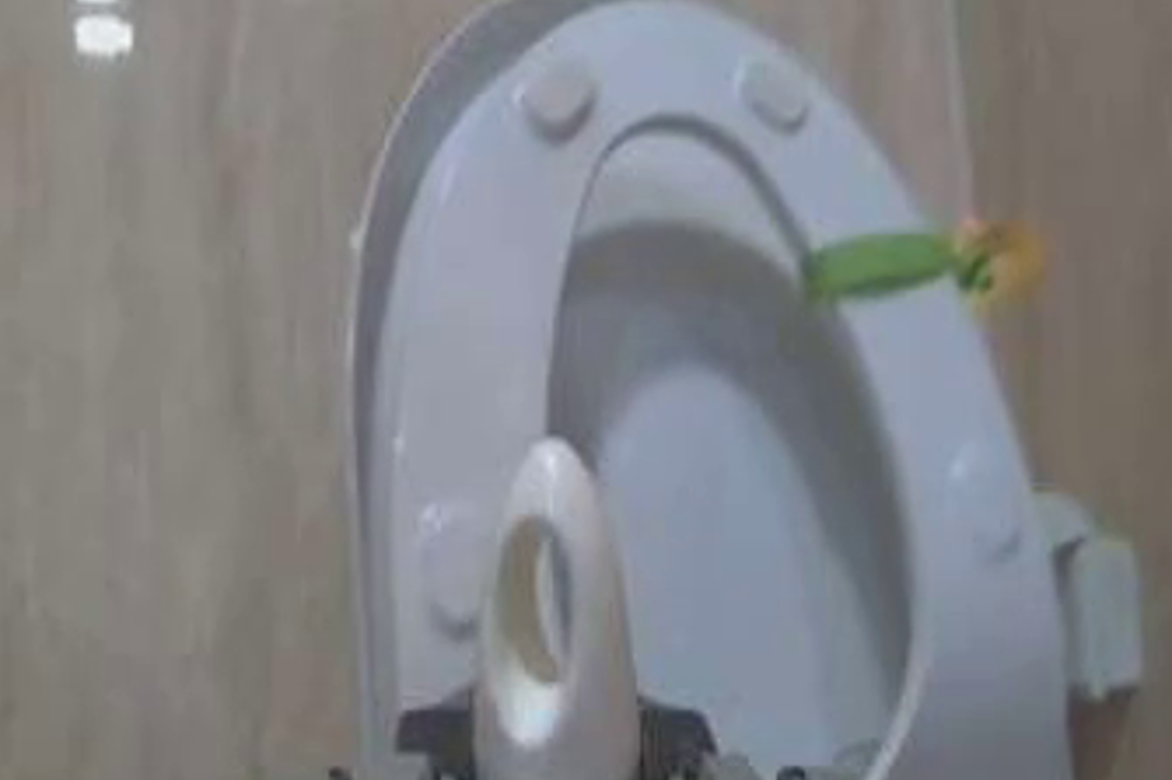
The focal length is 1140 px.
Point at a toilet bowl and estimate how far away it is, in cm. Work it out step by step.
Location: (610, 180)
Endpoints: (355, 472), (1023, 472)
Size in the image = 1023 - 355 = 668 px
Real size: about 36.7 cm
Depth = focal length * real size / size in the image = 1140 * 36.7 / 668 = 62.6 cm
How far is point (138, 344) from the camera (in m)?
0.820
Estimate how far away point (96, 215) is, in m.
0.831
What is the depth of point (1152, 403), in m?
0.935
